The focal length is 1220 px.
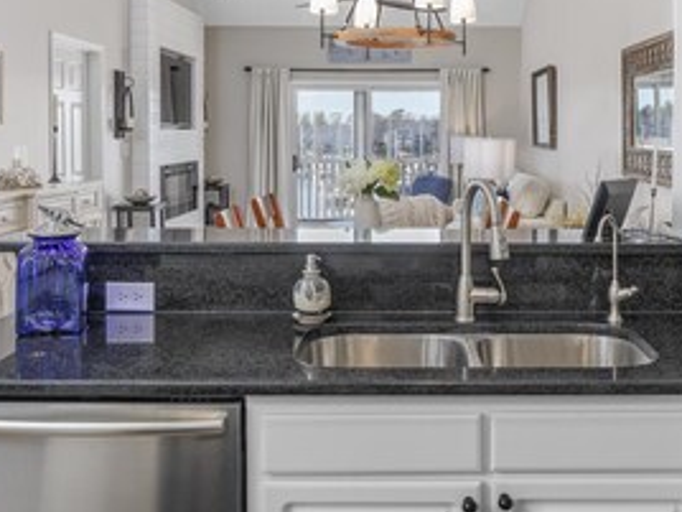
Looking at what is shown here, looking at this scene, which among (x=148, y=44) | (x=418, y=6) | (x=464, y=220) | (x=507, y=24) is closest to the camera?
(x=464, y=220)

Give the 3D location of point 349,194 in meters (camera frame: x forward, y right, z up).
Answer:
(6.85, 0.05, 0.34)

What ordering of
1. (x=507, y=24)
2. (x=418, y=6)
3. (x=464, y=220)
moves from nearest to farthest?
1. (x=464, y=220)
2. (x=418, y=6)
3. (x=507, y=24)

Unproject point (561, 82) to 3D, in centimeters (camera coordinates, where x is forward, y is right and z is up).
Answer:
(986, 178, 140)

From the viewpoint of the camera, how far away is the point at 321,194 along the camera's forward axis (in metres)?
12.4

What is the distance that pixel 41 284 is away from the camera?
108 inches

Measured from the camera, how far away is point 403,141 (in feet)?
40.7

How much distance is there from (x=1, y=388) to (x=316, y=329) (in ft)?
2.56

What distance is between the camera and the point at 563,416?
2182 millimetres

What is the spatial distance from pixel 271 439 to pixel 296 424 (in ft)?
0.18

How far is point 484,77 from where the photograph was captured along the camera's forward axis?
12.1 metres

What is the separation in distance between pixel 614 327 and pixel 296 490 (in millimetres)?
930

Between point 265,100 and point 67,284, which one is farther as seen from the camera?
point 265,100

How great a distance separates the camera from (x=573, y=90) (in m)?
9.32

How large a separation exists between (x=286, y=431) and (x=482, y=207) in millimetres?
6597

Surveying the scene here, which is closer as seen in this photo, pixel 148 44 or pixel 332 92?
pixel 148 44

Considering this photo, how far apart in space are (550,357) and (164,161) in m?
7.80

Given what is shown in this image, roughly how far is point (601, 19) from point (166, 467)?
6641 millimetres

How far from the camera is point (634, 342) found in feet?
8.69

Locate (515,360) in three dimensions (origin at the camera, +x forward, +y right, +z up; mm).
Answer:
(2837, 408, -244)

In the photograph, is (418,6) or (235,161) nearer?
(418,6)

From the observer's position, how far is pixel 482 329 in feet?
9.12

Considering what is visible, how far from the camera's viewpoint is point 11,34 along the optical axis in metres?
7.23
